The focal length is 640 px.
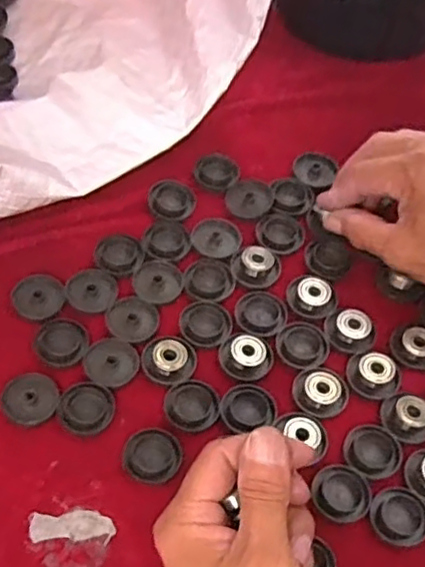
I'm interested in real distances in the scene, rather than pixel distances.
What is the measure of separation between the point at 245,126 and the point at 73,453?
295 millimetres

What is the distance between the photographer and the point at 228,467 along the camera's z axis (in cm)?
29.5

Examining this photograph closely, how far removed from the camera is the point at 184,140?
493 mm

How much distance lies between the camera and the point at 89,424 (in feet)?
1.186

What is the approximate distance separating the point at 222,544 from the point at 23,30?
466mm

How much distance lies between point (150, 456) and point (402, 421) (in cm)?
15.2

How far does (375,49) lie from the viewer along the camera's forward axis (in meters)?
0.590

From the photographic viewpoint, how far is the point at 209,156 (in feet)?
1.638

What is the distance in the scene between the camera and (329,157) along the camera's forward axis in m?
0.515

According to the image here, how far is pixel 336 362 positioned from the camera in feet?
1.332

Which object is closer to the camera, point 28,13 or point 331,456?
point 331,456

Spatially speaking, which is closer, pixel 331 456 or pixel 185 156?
pixel 331 456

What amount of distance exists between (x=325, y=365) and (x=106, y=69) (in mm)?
272

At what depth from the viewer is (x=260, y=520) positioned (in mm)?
268

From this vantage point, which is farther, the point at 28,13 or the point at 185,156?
the point at 28,13

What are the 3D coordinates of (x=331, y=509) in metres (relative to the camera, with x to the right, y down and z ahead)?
(0.067, 0.127, 0.346)

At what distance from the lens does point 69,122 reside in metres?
0.470

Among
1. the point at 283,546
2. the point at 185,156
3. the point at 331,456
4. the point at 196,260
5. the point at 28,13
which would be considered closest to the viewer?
the point at 283,546

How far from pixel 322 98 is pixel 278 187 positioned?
0.332 ft

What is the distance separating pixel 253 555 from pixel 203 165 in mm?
308

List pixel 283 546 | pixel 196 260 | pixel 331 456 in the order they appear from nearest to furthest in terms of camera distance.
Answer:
1. pixel 283 546
2. pixel 331 456
3. pixel 196 260

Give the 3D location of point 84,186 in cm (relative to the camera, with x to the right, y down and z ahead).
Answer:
(-8.7, -6.2, 44.6)

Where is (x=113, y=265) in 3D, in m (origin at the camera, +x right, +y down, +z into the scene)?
(-0.066, -0.010, 0.430)
